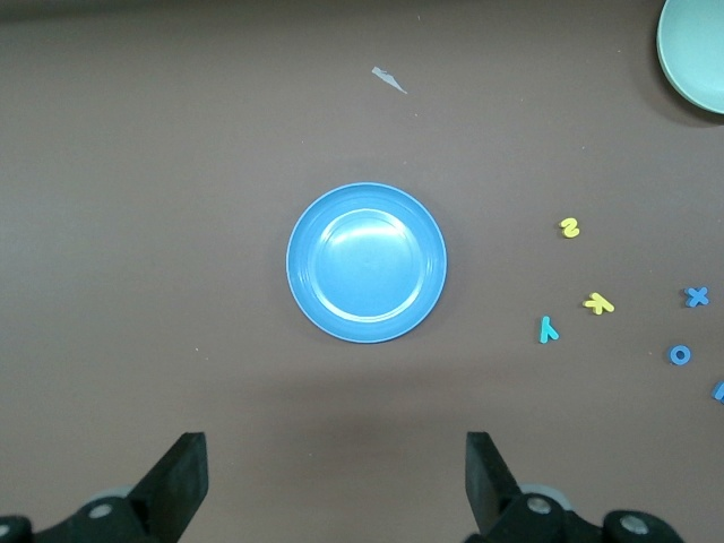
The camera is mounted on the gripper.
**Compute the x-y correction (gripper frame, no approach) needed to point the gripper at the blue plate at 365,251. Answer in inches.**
Go 0.4 in to the right and 2.3 in up.

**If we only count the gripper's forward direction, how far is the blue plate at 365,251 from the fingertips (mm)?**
Roughly 399 mm ahead of the tips.

